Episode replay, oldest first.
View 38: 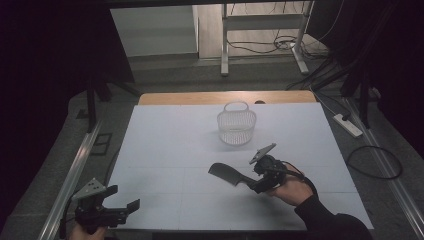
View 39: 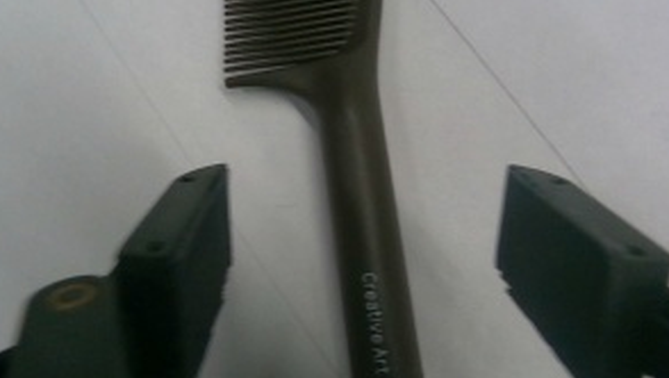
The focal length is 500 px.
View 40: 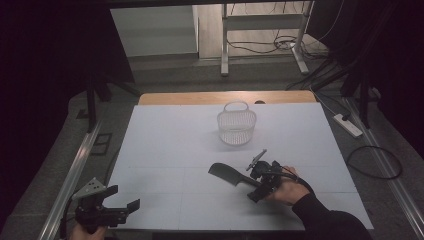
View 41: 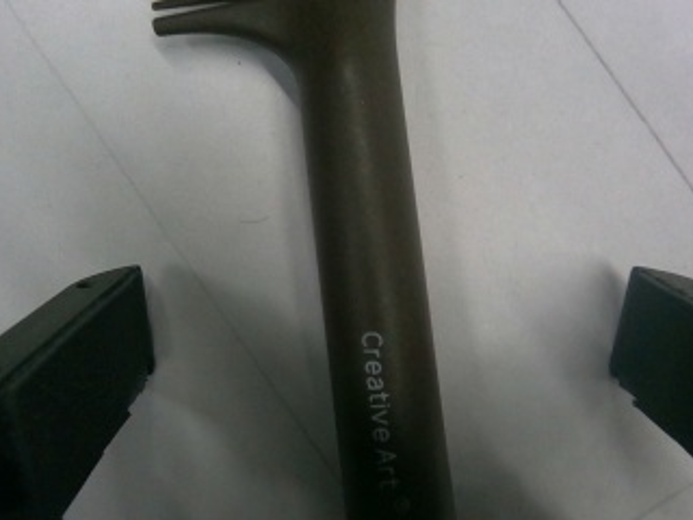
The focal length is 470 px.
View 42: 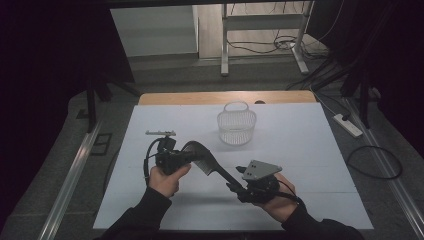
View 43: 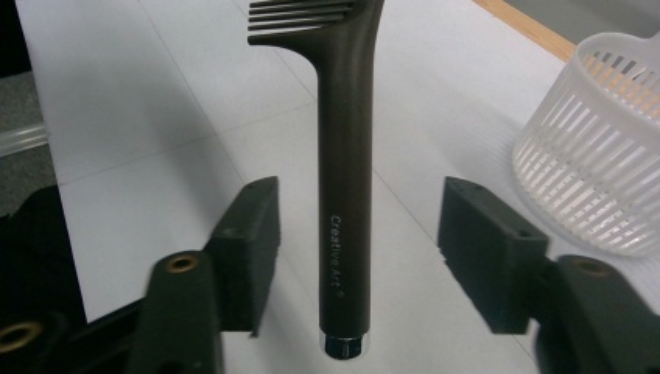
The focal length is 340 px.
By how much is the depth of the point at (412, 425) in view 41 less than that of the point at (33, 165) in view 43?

927 mm

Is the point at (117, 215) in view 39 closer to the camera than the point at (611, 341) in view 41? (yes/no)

No

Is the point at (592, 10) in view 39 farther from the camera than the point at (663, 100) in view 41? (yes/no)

Yes

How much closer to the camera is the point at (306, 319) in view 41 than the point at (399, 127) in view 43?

198 mm

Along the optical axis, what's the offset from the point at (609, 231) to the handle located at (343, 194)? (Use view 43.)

-136 mm

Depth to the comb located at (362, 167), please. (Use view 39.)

137 mm

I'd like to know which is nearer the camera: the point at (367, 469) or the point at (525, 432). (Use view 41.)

The point at (367, 469)

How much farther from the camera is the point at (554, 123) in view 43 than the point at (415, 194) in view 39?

77 mm

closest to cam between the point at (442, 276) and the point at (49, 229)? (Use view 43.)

The point at (442, 276)

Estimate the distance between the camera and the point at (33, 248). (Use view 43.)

262 mm

